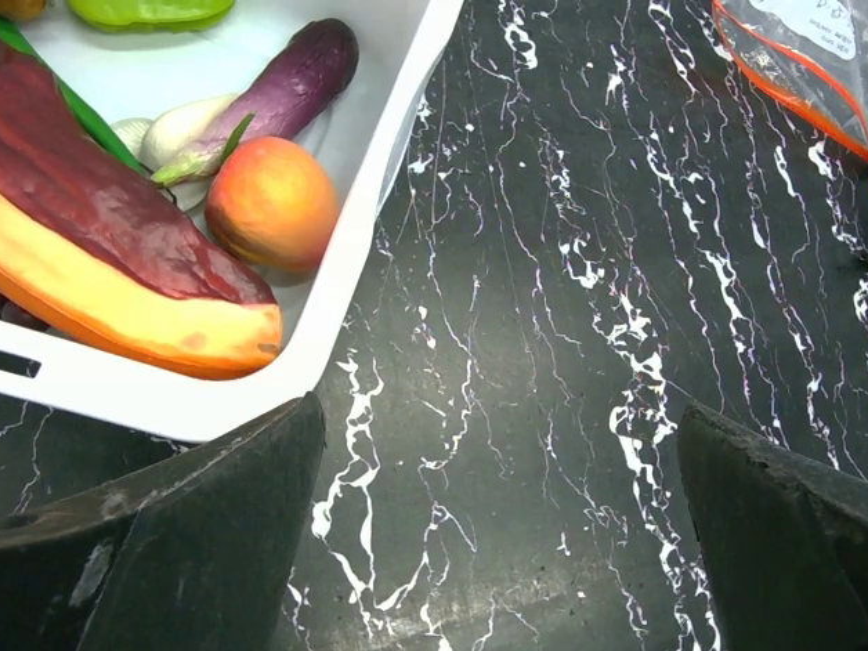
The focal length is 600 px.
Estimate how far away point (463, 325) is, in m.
0.416
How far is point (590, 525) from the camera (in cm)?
41.3
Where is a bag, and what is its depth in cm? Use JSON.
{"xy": [831, 54], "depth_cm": 56.6}
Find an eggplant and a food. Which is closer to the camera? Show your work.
Eggplant: pixel (306, 76), depth ≈ 37.1 cm
Food: pixel (65, 231), depth ≈ 26.5 cm
Depths: 26.5 < 37.1
Closer: food
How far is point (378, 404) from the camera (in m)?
0.384
